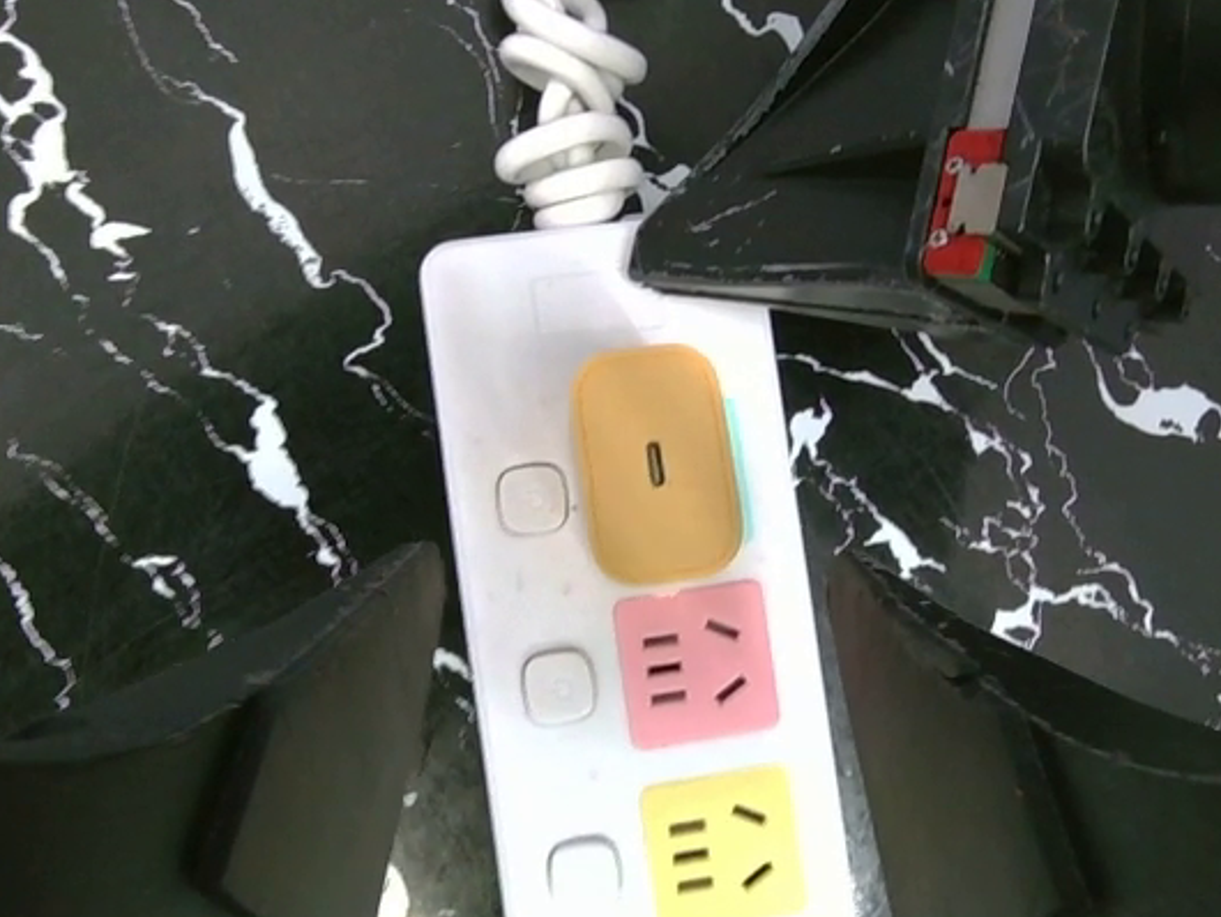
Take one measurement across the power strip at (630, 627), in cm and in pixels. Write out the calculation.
Real span ≈ 7.7 cm
Endpoints: (470, 650), (813, 603)
Apparent span = √((813 − 470)² + (650 − 603)²) = 346 px
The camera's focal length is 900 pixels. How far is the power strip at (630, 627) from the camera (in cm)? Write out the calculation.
Depth = focal length × real span ÷ apparent span = 900 × 7.7 ÷ 346 = 20.0 cm
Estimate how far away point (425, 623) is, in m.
0.140
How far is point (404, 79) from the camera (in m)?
0.233
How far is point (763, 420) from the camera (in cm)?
20.7
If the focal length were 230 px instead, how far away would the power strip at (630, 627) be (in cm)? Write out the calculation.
Depth = focal length × real span ÷ apparent span = 230 × 7.7 ÷ 346 = 5.1 cm
